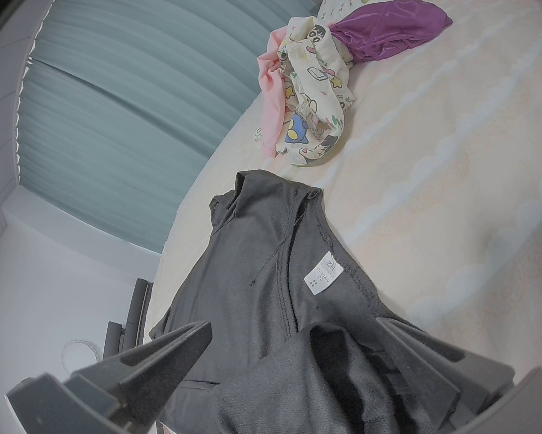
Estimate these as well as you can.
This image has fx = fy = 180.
1. Could you estimate how far the spot at pixel (x=373, y=156) is from the camera?
[A] 314 millimeters [B] 143 millimeters
[B] 143 millimeters
2. Could you estimate how far the spot at pixel (x=365, y=170) is from the camera?
[A] 145 millimeters [B] 85 millimeters
[A] 145 millimeters
3. Could you estimate how far the spot at pixel (x=416, y=231) is from the camera?
[A] 161 millimeters [B] 92 millimeters
[B] 92 millimeters
4. Could you estimate how far the spot at pixel (x=417, y=145) is from the camera?
[A] 52 millimeters [B] 112 millimeters [C] 11 millimeters [D] 24 millimeters
[B] 112 millimeters
5. Could you estimate how far the spot at pixel (x=341, y=292) is from the camera?
[A] 116 millimeters [B] 213 millimeters
[A] 116 millimeters
6. Could you estimate how far the spot at pixel (x=300, y=281) is from the camera?
[A] 101 millimeters [B] 151 millimeters
[B] 151 millimeters
